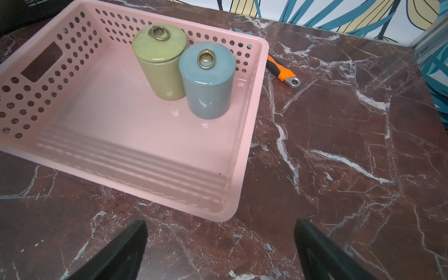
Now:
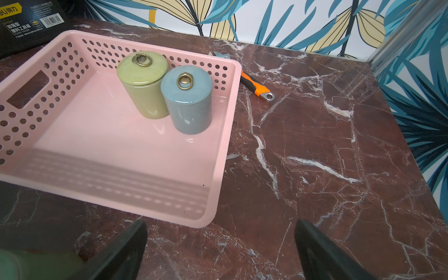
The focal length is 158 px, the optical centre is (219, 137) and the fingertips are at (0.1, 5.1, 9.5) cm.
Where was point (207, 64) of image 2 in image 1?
[229, 42]
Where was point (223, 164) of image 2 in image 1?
[246, 156]
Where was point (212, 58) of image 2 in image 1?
[235, 35]
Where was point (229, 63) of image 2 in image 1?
[255, 41]
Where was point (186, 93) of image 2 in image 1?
[206, 73]
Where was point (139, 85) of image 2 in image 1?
[156, 61]
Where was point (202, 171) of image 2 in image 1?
[219, 159]
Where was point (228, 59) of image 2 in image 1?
[254, 37]
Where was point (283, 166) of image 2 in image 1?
[306, 160]
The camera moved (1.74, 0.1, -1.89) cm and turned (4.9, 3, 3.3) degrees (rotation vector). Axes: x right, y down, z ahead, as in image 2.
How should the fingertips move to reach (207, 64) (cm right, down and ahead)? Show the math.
Same point in image 1: (229, 42)
Lens distortion: small
Corrected for the turn = (229, 42) rotated by (-4.9, -3, -3.3) degrees = (216, 59)
Parallax in x = 216 - 207 = 9 px, too small to triangulate
Depth ≈ 29.6 cm
Right of the camera ≈ -2.4 cm
Down from the camera ≈ -12.8 cm
From the fingertips = (right, down, depth) - fingertips = (-2.4, -12.8, 29.6) - (0.1, 5.1, 9.5) = (-2.5, -17.9, 20.1) cm
Would the fingertips close on that exact spot? no
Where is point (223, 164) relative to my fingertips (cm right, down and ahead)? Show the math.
Same point in image 1: (246, 156)
Lens distortion: small
Corrected for the turn = (246, 156) rotated by (-4.9, -3, -3.3) degrees = (239, 168)
Parallax in x = 239 - 223 = 16 px
Pixels from centre = 239 - 219 = 20 px
Depth = (focal length * move right - pixels from centre * move ahead) / parallax = (158 * 1.74 - 20 * (-1.89)) / 16 = (274.92 - (-37.8)) / 16 = 312.72 / 16 = 19.5 cm
Right of the camera ≈ 0.5 cm
Down from the camera ≈ 3.1 cm
From the fingertips = (right, down, depth) - fingertips = (0.5, 3.1, 19.5) - (0.1, 5.1, 9.5) = (0.4, -2.0, 10.0) cm
Would the fingertips close on that exact spot? no
